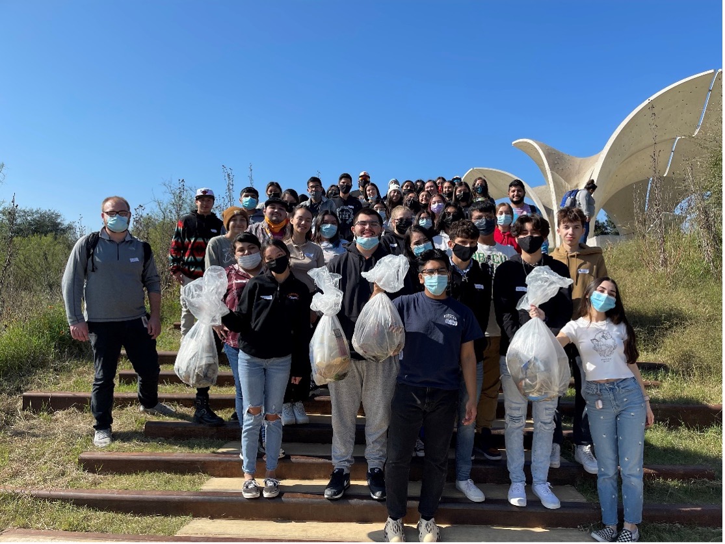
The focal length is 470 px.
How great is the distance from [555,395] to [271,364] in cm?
215

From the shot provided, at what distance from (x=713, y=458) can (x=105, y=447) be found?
592 cm

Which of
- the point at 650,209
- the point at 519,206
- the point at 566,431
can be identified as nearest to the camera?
the point at 566,431

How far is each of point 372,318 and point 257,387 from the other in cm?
117

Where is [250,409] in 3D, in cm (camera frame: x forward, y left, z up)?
(366, 87, -106)

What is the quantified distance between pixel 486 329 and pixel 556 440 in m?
1.22

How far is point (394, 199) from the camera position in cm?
754

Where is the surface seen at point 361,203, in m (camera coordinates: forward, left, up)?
(8.27, 0.01, 1.20)

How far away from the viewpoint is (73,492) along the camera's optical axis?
393cm

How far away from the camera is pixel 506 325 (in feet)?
12.5

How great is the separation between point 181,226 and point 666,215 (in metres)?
10.2

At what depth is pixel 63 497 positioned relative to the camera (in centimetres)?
390

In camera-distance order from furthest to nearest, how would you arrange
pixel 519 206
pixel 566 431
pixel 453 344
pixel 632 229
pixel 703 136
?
pixel 632 229 > pixel 703 136 > pixel 519 206 > pixel 566 431 > pixel 453 344

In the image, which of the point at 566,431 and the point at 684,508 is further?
the point at 566,431

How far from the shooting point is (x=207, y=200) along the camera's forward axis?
5.55 meters

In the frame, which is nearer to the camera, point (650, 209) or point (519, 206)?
point (519, 206)

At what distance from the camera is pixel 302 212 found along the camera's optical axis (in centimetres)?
468

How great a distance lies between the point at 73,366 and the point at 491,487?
5.98m

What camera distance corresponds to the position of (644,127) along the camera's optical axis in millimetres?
18797

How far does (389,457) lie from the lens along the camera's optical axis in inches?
130

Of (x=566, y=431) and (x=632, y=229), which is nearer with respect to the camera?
(x=566, y=431)

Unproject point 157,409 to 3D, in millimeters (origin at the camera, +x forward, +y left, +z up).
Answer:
(5344, 2314, -1545)

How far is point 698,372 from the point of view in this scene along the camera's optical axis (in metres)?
6.21
